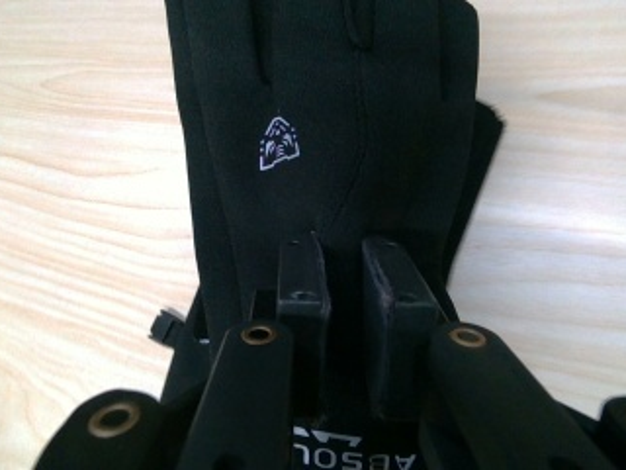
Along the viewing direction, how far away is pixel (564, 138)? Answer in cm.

16.5 centimeters

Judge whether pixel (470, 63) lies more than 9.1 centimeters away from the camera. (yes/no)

Yes

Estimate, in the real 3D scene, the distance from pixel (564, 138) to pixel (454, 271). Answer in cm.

6.6 centimeters

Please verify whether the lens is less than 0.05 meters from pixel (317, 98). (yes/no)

No

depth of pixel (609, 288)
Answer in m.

0.148 meters

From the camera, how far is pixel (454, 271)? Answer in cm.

16.4 centimeters

